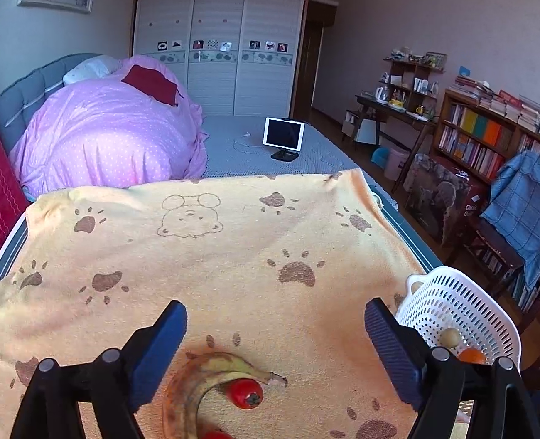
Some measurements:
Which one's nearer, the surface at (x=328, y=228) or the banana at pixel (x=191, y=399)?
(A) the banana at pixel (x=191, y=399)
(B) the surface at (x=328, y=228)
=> A
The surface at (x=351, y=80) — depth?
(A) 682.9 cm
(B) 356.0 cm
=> B
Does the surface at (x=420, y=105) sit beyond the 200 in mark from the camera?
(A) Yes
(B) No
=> B
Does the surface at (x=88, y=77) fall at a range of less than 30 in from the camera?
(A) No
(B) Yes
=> A
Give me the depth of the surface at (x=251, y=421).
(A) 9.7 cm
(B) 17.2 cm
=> B
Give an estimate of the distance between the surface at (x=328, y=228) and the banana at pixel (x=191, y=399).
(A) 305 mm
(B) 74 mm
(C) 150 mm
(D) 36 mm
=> A
